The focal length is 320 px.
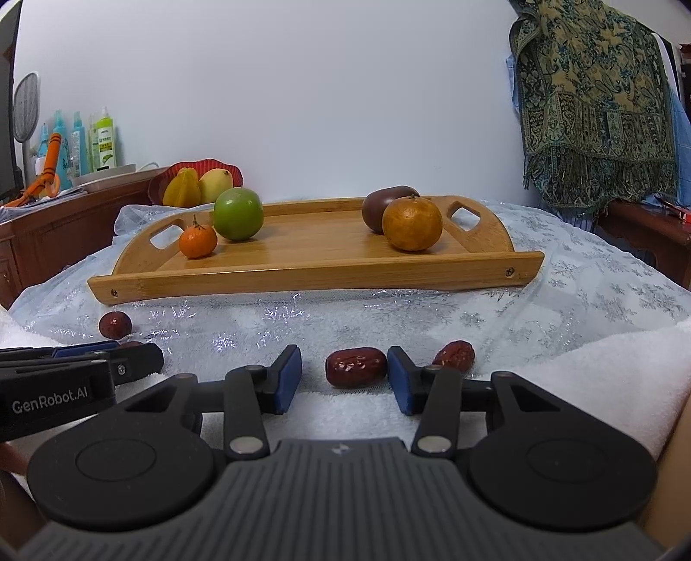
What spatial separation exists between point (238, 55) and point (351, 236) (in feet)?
2.219

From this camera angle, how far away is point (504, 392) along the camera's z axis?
7.6 cm

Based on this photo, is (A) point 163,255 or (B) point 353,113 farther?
(B) point 353,113

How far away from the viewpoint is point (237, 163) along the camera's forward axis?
76.8cm

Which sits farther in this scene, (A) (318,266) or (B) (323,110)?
(B) (323,110)

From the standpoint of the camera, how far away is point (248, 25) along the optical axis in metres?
0.620

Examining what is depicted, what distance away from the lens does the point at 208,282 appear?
0.726ft

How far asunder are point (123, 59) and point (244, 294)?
0.988 m

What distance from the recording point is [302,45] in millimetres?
644

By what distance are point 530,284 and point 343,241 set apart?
0.594 feet

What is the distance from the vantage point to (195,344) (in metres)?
0.188

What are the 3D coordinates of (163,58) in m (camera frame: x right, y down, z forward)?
(-0.508, -0.613, 0.648)

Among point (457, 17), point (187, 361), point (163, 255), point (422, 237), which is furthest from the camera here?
point (457, 17)

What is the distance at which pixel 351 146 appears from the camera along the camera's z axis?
742 mm

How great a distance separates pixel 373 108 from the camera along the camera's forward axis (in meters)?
0.703

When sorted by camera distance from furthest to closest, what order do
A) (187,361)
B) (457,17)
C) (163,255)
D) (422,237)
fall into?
(457,17) → (163,255) → (422,237) → (187,361)

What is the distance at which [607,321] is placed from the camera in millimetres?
175

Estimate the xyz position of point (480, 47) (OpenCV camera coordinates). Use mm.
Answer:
(351, -584, 613)

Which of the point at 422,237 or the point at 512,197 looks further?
the point at 512,197

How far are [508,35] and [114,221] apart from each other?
104.0 centimetres

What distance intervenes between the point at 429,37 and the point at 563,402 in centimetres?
85.0

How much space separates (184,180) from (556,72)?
86.5cm

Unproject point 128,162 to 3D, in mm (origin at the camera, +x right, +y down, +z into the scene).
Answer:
(-643, -340, 767)
